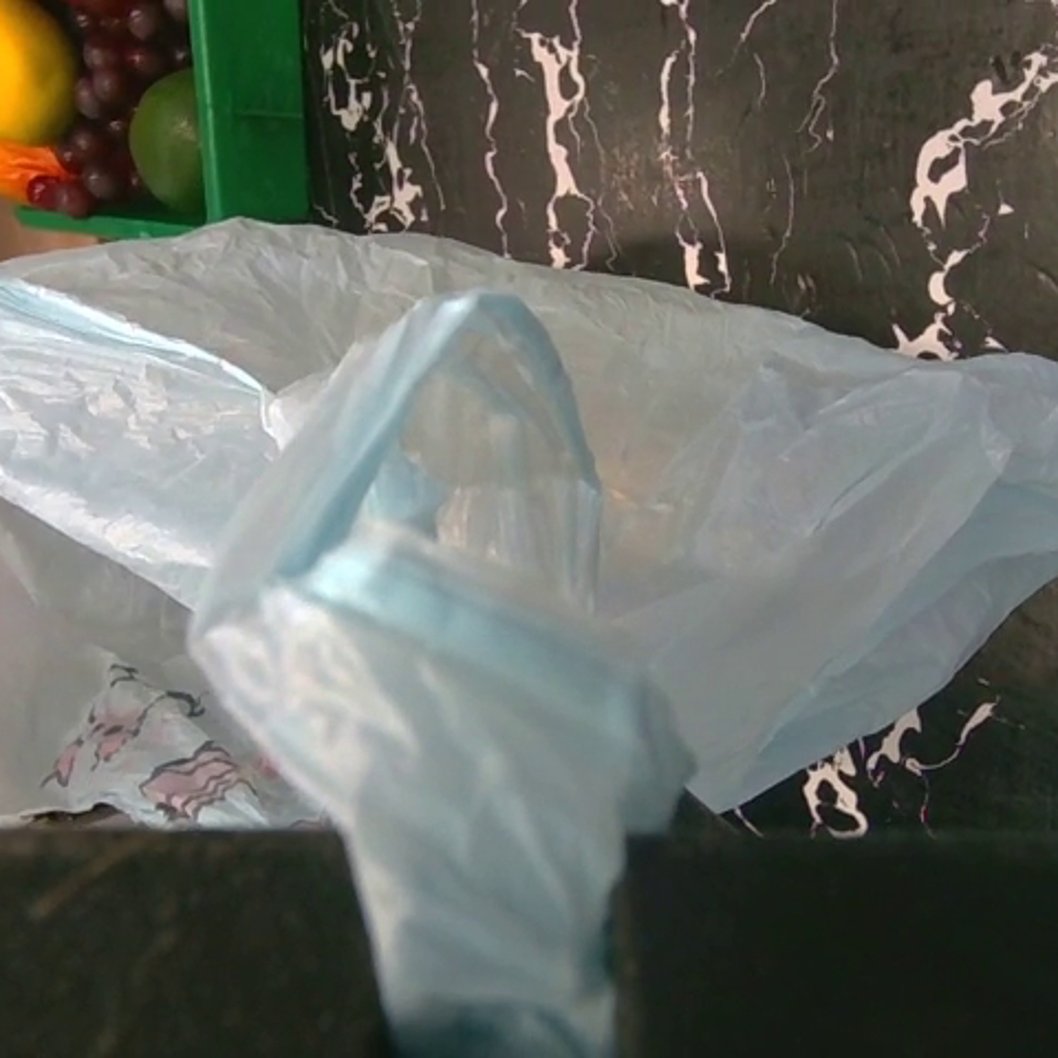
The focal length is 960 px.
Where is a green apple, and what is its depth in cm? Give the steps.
Position in the image: (168, 137)
Opposite edges: (161, 79), (168, 205)
Span in pixels = √((168 − 161)² + (205 − 79)²) = 126 px
Real span ≈ 5.8 cm
Depth = focal length × real span ÷ span in pixels = 960 × 5.8 ÷ 126 = 44.2 cm
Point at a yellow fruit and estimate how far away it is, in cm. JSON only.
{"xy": [3, 65], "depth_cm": 47.8}
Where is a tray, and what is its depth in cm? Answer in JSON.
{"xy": [254, 89], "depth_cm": 44.3}
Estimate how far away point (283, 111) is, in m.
0.460
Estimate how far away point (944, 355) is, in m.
0.298
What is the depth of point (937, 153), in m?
0.286
